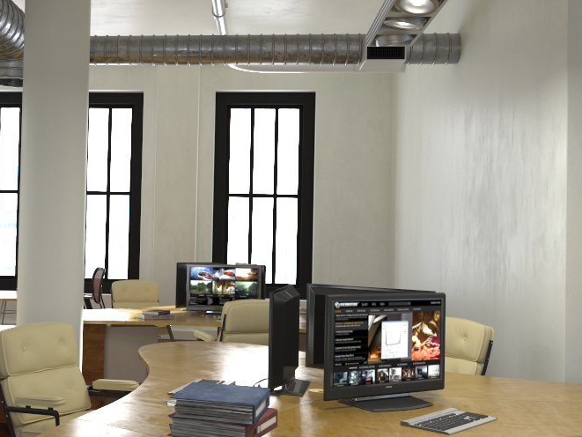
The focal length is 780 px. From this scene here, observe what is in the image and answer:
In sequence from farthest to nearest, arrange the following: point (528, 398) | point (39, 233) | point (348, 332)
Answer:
1. point (39, 233)
2. point (528, 398)
3. point (348, 332)

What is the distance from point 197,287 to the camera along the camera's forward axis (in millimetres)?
8384

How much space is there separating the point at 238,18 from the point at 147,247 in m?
4.07

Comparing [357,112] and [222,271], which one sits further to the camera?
[357,112]

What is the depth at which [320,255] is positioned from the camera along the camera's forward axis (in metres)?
12.4

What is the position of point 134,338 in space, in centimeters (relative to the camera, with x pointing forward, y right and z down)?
(785, -160, 123)

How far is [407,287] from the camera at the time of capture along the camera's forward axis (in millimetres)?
11008

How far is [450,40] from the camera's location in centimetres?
843

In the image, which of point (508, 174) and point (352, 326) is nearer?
point (352, 326)

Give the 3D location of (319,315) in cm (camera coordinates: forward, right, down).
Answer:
(473, 16, 58)

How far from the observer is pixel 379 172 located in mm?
12518

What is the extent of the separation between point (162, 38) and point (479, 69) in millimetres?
3230

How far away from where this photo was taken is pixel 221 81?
1246cm

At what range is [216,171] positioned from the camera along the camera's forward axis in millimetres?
12591

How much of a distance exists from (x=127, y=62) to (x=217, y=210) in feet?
14.8

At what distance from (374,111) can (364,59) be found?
433 centimetres

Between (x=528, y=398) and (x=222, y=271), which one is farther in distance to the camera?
(x=222, y=271)

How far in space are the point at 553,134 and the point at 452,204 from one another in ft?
9.34

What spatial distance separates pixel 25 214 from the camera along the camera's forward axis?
18.9ft

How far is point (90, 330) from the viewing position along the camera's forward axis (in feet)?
24.7

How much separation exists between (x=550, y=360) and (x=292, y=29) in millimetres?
6354

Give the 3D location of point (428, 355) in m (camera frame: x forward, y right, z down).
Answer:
(4.20, 0.70, 0.71)

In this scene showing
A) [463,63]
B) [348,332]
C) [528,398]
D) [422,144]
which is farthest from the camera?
[422,144]
